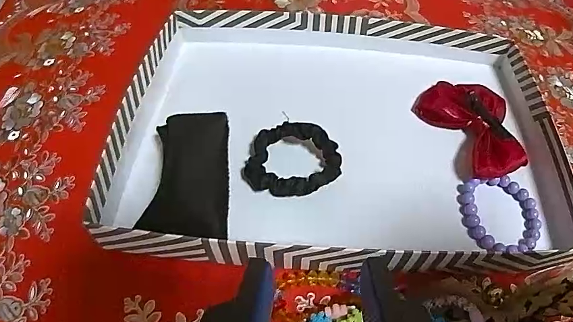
Two boxes are each made to snugly fit one item, the striped tray seen at [304, 256] or the black scrunchie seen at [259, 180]. Which box is made for the striped tray seen at [304, 256], the smaller box or the bigger box? the bigger box
If each were laid down on its own shelf, which would need the longer shelf, the black scrunchie or the striped tray seen at [304, 256]? the striped tray
